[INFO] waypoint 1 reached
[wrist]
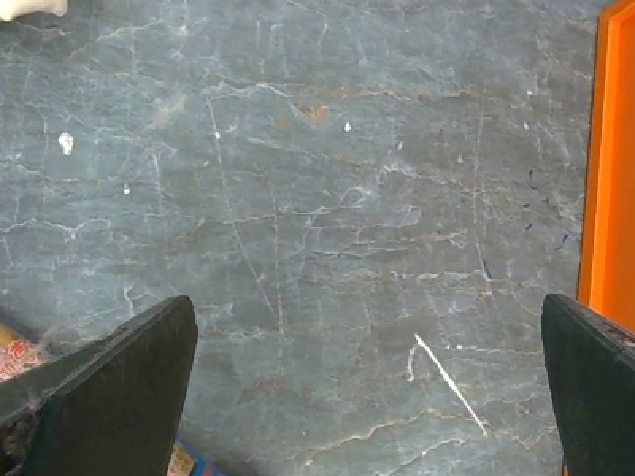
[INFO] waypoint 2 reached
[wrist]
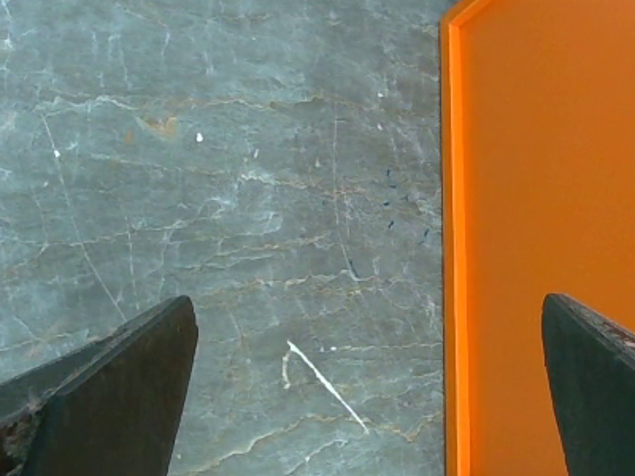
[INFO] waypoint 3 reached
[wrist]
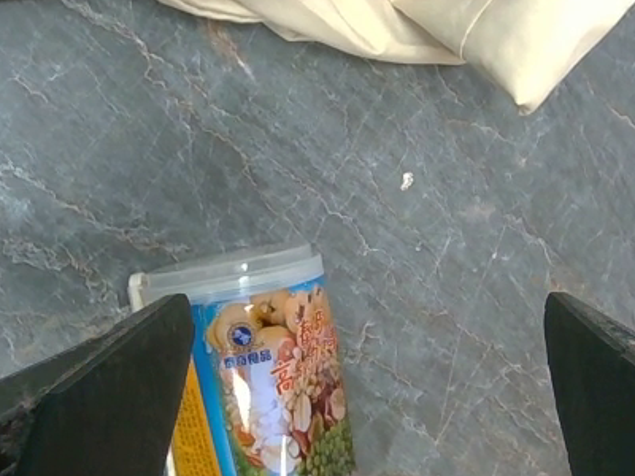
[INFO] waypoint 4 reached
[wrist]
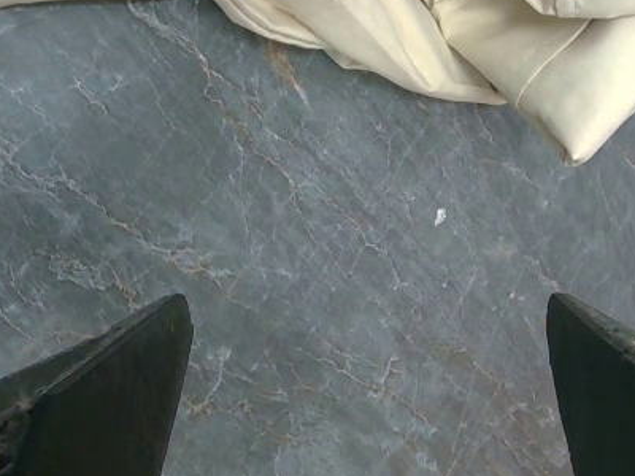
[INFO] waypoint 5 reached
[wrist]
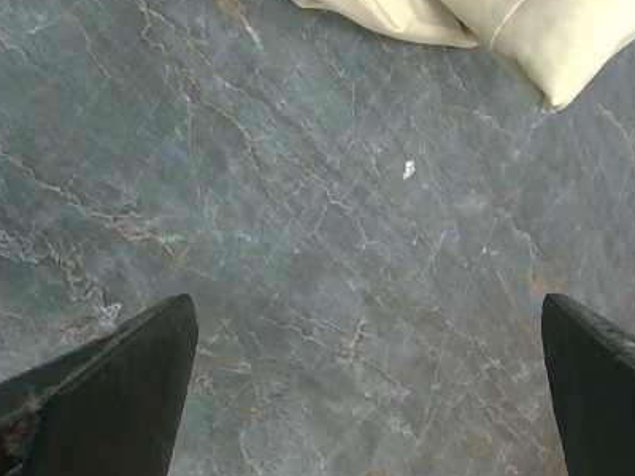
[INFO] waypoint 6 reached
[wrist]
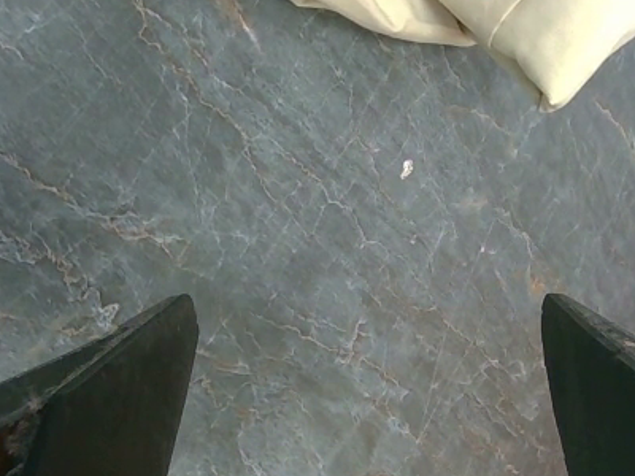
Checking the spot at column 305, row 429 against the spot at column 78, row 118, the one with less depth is the spot at column 78, row 118.
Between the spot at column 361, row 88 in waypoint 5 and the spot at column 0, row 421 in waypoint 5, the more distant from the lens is the spot at column 361, row 88 in waypoint 5.
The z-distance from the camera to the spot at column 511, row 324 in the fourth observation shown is 346mm.
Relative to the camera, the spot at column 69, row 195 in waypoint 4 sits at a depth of 222mm.
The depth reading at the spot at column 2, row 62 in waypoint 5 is 194mm.
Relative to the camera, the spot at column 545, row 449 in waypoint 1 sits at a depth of 348mm.
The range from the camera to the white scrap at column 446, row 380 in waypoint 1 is 338mm.
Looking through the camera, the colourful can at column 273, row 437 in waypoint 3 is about 207mm away.
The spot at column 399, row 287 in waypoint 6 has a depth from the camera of 296mm.
